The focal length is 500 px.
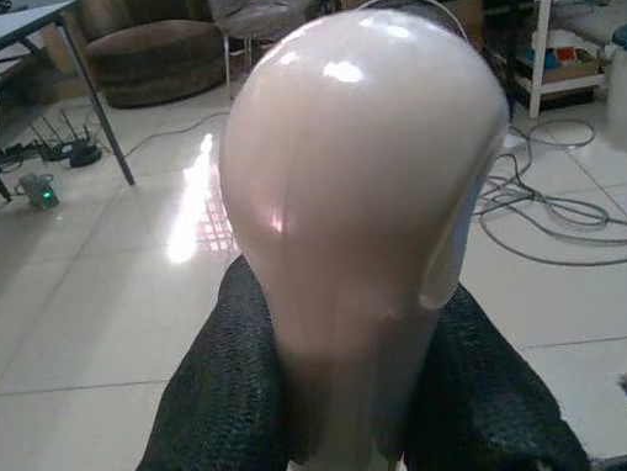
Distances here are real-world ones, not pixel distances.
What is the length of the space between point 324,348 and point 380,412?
0.047 feet

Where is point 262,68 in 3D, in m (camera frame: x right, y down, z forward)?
(-0.007, -0.022, 0.067)

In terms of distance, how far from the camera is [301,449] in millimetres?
76

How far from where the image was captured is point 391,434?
0.233ft

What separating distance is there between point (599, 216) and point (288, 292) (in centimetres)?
136.1

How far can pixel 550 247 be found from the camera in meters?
1.181

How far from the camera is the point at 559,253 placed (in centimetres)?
115.8

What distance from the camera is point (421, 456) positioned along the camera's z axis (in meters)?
0.069

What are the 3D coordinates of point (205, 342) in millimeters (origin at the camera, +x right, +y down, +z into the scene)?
(-15, 14, 67)

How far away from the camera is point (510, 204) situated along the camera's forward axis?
4.364 feet

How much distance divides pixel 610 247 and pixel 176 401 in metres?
1.282

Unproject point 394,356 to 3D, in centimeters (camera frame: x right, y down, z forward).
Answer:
(1.0, 1.4, 6.0)

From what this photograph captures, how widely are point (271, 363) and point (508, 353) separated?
31mm

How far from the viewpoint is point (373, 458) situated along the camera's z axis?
0.243 ft

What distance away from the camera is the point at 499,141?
2.60 inches

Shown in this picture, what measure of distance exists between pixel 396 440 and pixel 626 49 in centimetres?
161.7

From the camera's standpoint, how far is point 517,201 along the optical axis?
132.8 cm

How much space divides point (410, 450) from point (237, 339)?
0.098 ft
